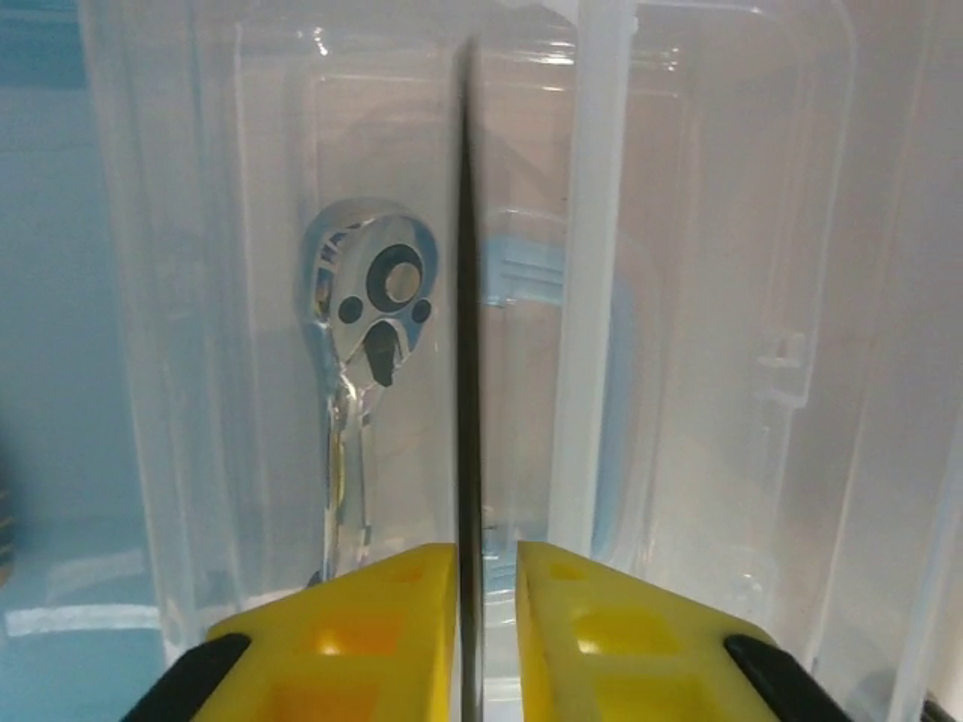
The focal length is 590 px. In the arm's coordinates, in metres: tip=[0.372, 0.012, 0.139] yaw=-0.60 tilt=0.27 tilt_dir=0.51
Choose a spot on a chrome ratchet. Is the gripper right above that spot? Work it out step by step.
Chrome ratchet: pixel (367, 325)
Going straight down, the gripper lands at: (444, 380)
Offset right in the picture ≈ -0.019 m
Offset up in the picture ≈ 0.035 m
Picture right, in the arm's axes = (cos(yaw), sin(yaw)) = (cos(-0.60), sin(-0.60)) = (0.825, -0.565)
Picture up, in the arm's axes = (-sin(yaw), cos(yaw)) = (0.565, 0.825)
Move = offset right × picture right + offset up × picture up = -0.019 × (0.825, -0.565) + 0.035 × (0.565, 0.825) = (0.004, 0.040) m
Target = tip + move = (0.372, 0.012) + (0.004, 0.040) = (0.376, 0.052) m
Length of the move = √(0.004² + 0.040²) = 0.040 m
Lined up (within 0.02 m)? 0.040 ≥ 0.02, so no
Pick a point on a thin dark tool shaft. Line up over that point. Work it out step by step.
Thin dark tool shaft: pixel (468, 301)
Going straight down, the gripper lands at: (444, 380)
Offset right in the picture ≈ 0.009 m
Offset up in the picture ≈ 0.028 m
Picture right, in the arm's axes = (cos(yaw), sin(yaw)) = (cos(-0.60), sin(-0.60)) = (0.825, -0.565)
Picture up, in the arm's axes = (-sin(yaw), cos(yaw)) = (0.565, 0.825)
Move = offset right × picture right + offset up × picture up = 0.009 × (0.825, -0.565) + 0.028 × (0.565, 0.825) = (0.023, 0.018) m
Target = tip + move = (0.372, 0.012) + (0.023, 0.018) = (0.395, 0.030) m
Length of the move = √(0.023² + 0.018²) = 0.029 m
Lined up before moving (within 0.02 m)? 0.029 ≥ 0.02, so no
